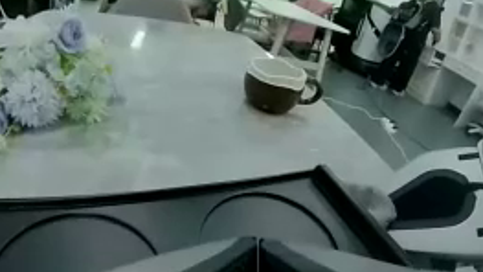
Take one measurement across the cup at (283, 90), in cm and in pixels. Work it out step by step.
Physical size: about 9.1 cm
Edges: (283, 59), (283, 113)
Size in the image = 113 - 59 = 54 px
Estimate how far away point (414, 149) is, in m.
2.115
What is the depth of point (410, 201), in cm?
19.6
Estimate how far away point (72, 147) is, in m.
0.258
